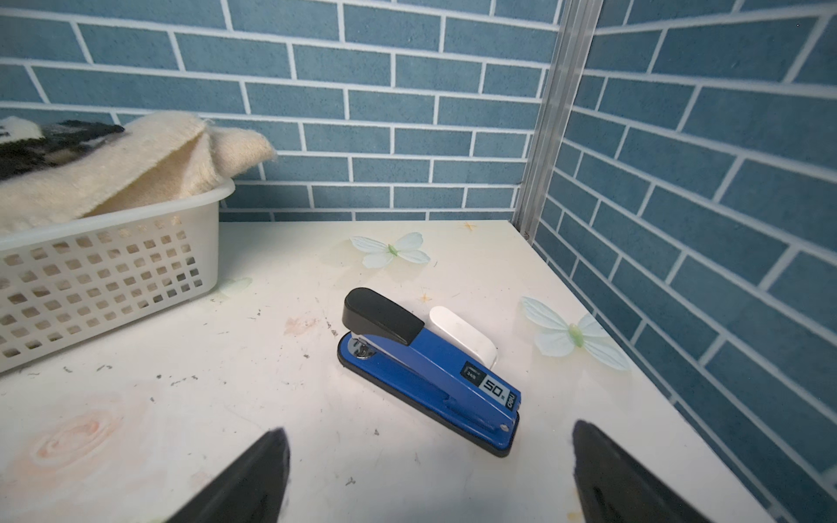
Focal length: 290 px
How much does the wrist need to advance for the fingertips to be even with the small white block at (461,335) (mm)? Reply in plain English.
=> Along where the gripper points, the separation between its tips and the small white block at (461,335) is 124 mm.
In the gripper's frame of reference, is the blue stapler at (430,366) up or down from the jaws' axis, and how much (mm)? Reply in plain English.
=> The up/down move of the end effector in its own frame that lines it up with the blue stapler at (430,366) is 57 mm down.
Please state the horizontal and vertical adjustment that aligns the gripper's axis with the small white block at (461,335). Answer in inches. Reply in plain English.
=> To line the gripper up with the small white block at (461,335) in its own frame, it should move 1.2 in to the right and 2.4 in down.
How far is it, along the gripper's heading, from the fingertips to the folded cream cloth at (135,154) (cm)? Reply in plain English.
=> Looking down the gripper's axis, the fingertips are behind the folded cream cloth at (135,154) by 18.7 cm.
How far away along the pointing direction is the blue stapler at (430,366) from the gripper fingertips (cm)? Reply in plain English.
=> Along where the gripper points, the separation between its tips and the blue stapler at (430,366) is 8.9 cm.
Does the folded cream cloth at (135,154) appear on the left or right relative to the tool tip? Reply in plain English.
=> Horizontally, the folded cream cloth at (135,154) is offset from the gripper to the left.
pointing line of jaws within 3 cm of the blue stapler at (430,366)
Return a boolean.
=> false
